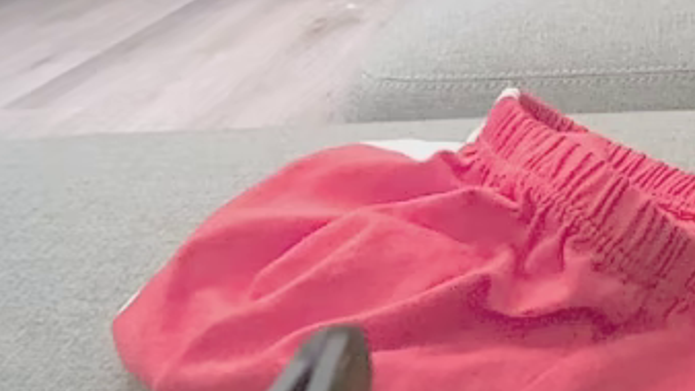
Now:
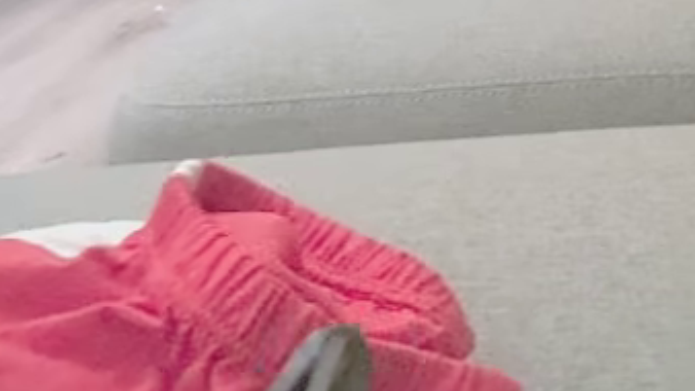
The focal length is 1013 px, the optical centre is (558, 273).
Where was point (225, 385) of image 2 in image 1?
[576, 256]
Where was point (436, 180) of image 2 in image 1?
[677, 138]
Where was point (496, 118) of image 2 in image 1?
out of view
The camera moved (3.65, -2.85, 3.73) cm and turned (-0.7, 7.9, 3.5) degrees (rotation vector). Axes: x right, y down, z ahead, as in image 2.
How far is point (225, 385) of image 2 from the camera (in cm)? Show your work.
Same point in image 1: (576, 256)
Lens distortion: small
Without the rotation = (576, 256) rotated by (0.7, -7.9, -3.5) degrees = (434, 247)
Disparity in x = 434 − 225 = 209 px
Pixels from centre = 434 − 558 = -124 px
Depth = (focal length × move right − pixels from centre × move ahead) ÷ disparity = (1013 × 3.65 − (-124) × 3.73) ÷ 209 = (3697.45 − (-462.52)) ÷ 209 = 4159.97 ÷ 209 = 19.9 cm
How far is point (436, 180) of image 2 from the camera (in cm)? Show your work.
Same point in image 1: (677, 138)
Lens distortion: small
Without the rotation = (677, 138) rotated by (0.7, -7.9, -3.5) degrees = (528, 123)
Disparity in x = 528 − 436 = 92 px
Pixels from centre = 528 − 558 = -30 px
Depth = (focal length × move right − pixels from centre × move ahead) ÷ disparity = (1013 × 3.65 − (-30) × 3.73) ÷ 92 = (3697.45 − (-111.9)) ÷ 92 = 3809.35 ÷ 92 = 41.4 cm
